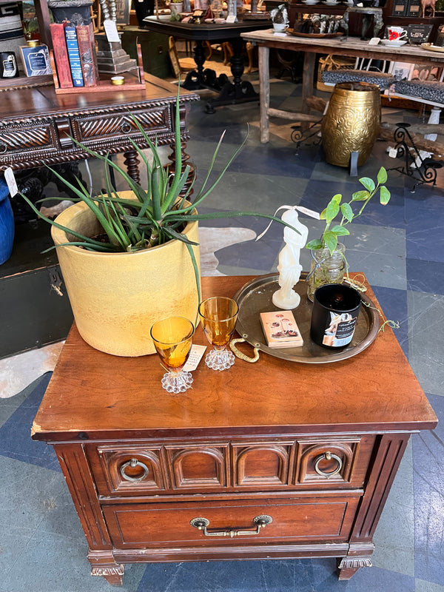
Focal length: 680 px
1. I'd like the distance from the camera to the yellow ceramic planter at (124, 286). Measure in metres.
1.080 metres
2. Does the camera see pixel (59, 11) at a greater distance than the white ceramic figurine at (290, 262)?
Yes
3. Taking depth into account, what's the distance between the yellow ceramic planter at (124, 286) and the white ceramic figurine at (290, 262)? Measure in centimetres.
32.0 centimetres
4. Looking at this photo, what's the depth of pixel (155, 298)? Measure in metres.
1.110 metres
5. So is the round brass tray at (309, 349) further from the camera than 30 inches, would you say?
Yes
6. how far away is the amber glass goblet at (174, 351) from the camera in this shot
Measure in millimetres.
1075 millimetres
